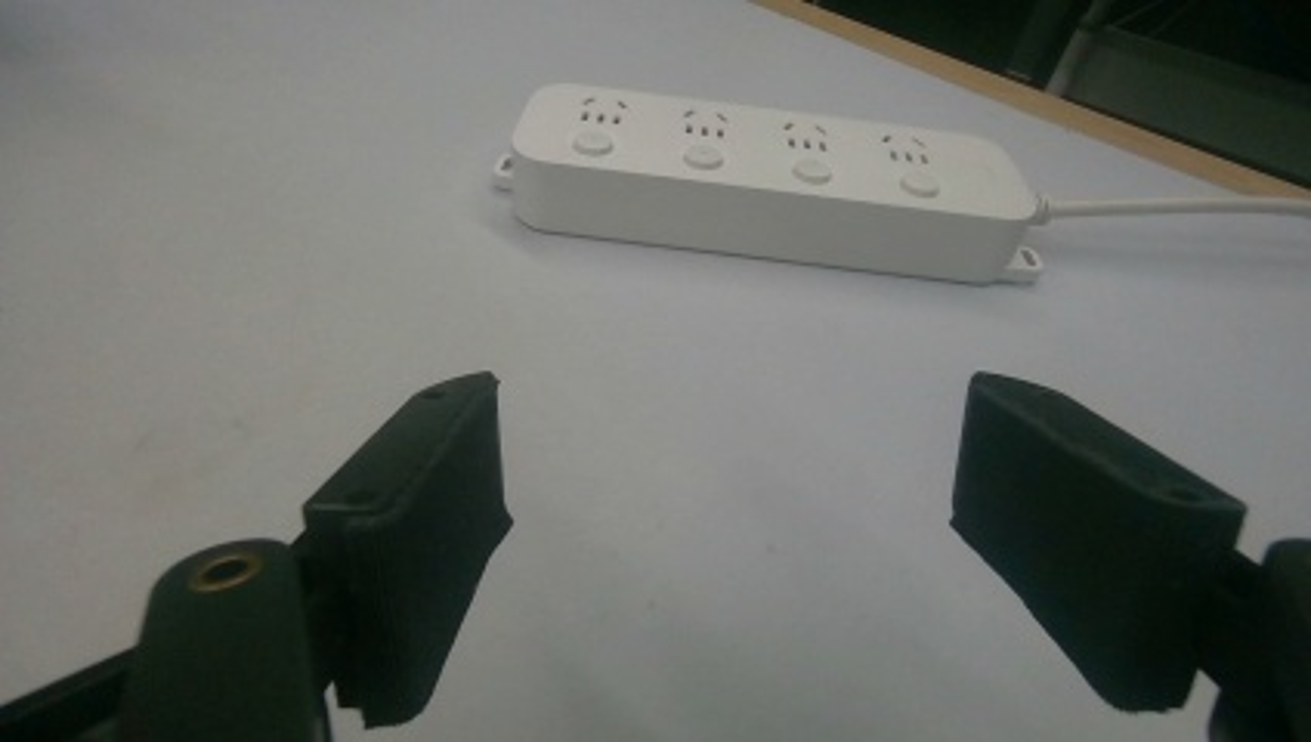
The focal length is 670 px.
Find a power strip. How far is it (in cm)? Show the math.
Position in the image: (712, 177)
Edge pixels: (510, 151), (1035, 216)
Apparent size = √((1035 - 510)² + (216 - 151)²) = 529 px
Actual size ≈ 19.4 cm
Distance = focal length × actual size / apparent size = 670 × 19.4 / 529 = 24.6 cm
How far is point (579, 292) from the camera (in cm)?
24.1
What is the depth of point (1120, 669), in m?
0.071
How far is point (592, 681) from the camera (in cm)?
15.1
